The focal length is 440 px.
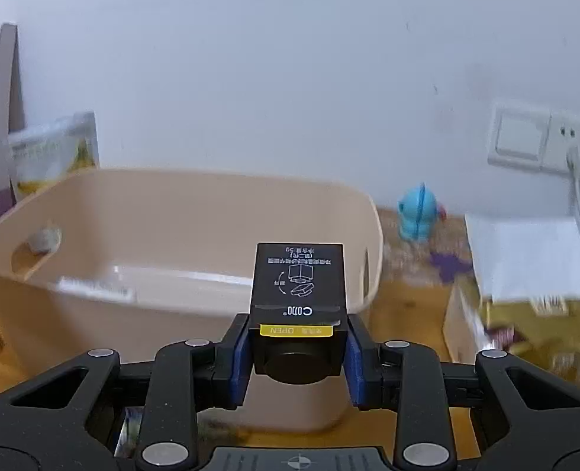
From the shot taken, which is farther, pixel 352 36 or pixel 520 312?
pixel 352 36

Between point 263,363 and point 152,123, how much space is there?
0.60 m

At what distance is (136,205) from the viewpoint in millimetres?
431

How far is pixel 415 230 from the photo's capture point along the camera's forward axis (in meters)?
0.55

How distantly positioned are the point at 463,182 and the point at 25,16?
0.78 m

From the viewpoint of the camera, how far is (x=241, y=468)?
0.185ft

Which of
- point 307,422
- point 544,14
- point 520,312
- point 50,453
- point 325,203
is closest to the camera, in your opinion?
point 50,453

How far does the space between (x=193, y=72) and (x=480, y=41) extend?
1.340 feet

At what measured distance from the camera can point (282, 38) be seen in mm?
566

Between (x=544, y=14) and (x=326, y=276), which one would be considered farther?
(x=544, y=14)

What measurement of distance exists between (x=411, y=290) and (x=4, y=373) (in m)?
0.41

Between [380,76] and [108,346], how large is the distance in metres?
0.48

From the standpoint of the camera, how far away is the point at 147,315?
0.23 meters

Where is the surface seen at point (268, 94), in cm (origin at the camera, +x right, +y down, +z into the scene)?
(-3.1, -19.8, 60.4)

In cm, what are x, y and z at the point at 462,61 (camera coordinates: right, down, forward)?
(23.3, -23.4, 53.6)

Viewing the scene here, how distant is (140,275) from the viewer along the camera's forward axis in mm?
457

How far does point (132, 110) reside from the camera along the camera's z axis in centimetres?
64.9

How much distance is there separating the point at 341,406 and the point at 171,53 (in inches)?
21.25

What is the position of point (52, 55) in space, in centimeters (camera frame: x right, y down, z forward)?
(-40.2, -30.0, 62.8)

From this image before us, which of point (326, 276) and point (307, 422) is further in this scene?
point (307, 422)

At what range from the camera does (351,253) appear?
0.40 meters

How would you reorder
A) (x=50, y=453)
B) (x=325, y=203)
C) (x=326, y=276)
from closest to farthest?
(x=50, y=453), (x=326, y=276), (x=325, y=203)

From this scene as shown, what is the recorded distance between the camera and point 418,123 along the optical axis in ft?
1.92
